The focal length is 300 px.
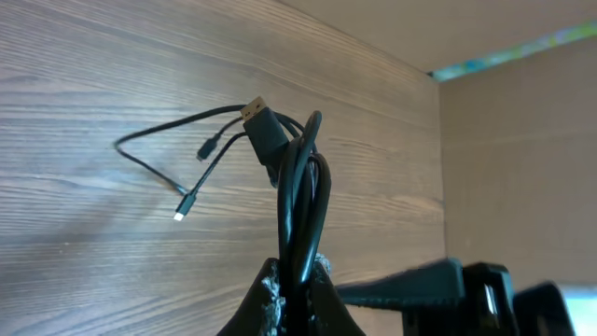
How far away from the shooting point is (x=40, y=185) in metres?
0.364

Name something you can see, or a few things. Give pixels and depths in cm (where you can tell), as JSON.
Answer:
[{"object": "large plug", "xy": [266, 130]}, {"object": "cardboard wall", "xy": [513, 140], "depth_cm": 79.2}, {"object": "cords", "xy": [298, 187]}]

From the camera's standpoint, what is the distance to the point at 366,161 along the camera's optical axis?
72.4 cm

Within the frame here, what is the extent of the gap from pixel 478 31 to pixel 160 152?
73.7cm

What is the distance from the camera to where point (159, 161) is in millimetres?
448

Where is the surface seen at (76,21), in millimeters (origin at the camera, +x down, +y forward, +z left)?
(-195, 399, 298)

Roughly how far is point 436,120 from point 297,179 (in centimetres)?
95.4

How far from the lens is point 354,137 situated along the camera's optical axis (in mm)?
706

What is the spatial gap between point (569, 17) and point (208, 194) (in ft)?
2.732

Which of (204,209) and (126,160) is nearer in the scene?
(126,160)

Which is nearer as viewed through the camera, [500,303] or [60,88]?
[500,303]

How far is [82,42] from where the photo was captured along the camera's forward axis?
0.402 meters

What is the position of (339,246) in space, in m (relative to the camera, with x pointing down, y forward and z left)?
(0.168, 0.648, -0.084)

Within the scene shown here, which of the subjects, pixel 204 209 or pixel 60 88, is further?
pixel 204 209

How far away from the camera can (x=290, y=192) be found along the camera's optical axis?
9.3 cm

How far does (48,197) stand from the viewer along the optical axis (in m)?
0.367

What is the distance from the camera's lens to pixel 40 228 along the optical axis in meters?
0.361

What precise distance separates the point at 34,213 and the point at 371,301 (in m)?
0.410
